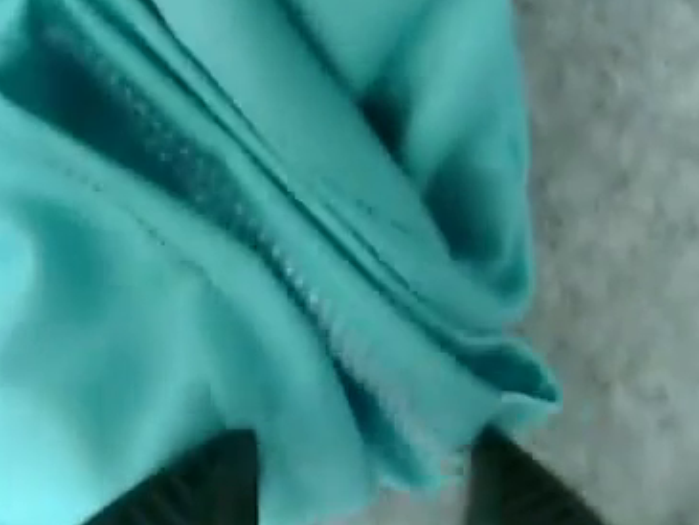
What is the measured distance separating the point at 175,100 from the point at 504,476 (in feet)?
0.233

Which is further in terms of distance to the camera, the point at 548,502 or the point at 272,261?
the point at 272,261

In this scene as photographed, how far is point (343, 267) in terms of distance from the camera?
5.12 inches

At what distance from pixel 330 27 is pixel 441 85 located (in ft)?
0.061

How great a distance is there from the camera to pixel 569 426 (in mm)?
170

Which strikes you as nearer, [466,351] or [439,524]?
[466,351]

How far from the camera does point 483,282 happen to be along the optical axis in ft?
0.446

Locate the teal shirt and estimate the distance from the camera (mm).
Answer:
(108, 271), 130 mm

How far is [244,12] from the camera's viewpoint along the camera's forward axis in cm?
12.4

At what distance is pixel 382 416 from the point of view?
13.6 cm

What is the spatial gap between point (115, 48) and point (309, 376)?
0.185 feet

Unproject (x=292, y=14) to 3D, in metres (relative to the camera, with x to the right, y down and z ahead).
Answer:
(-0.009, -0.037, 0.129)

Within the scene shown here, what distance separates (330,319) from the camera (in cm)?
13.2

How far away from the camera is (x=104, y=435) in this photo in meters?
0.128

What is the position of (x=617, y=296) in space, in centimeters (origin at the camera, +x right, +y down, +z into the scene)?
(5.0, 0.6, 16.5)

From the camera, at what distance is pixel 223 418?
0.429 ft

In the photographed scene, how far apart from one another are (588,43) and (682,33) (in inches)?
0.63
